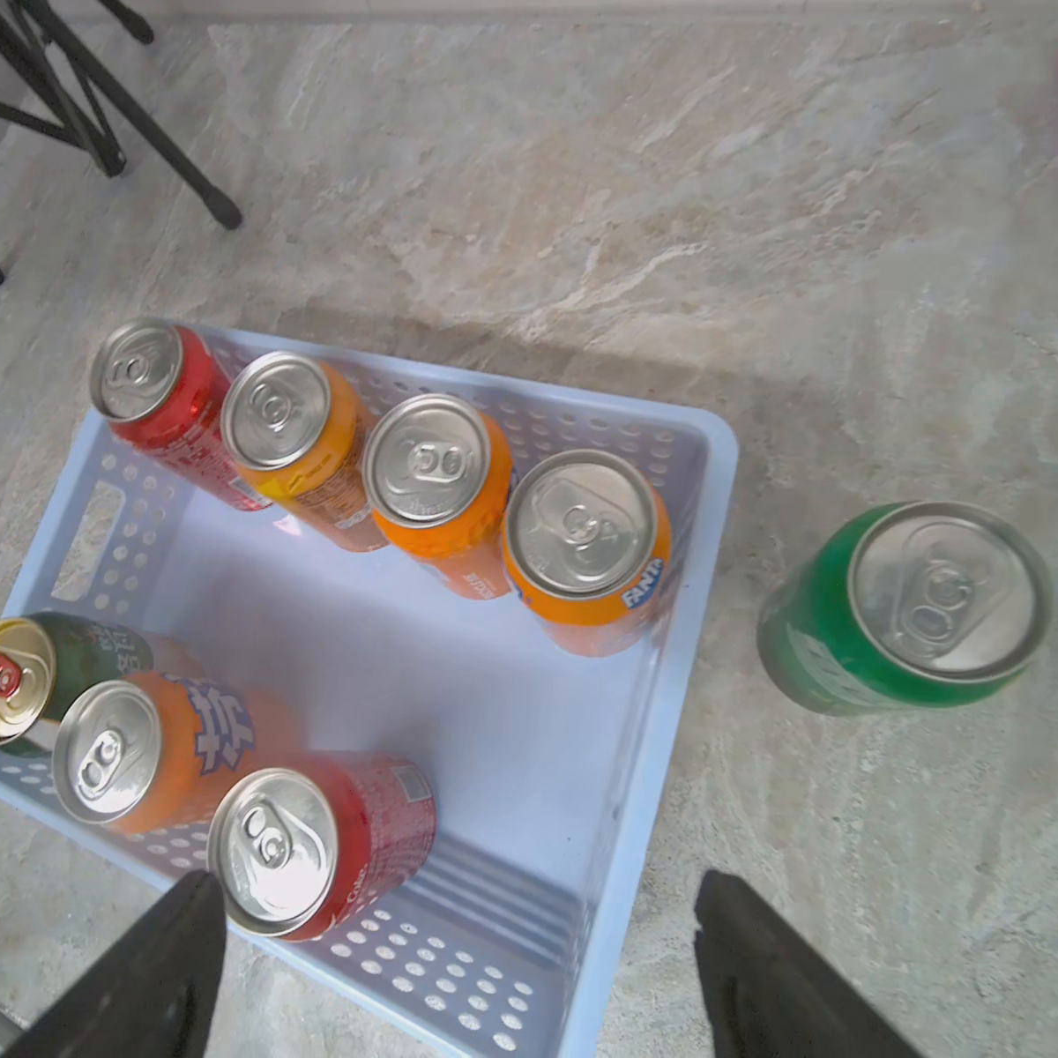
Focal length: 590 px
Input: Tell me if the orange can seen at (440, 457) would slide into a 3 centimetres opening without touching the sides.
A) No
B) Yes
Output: A
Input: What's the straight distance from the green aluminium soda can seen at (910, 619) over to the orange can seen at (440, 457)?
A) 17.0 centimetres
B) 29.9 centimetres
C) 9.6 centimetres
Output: A
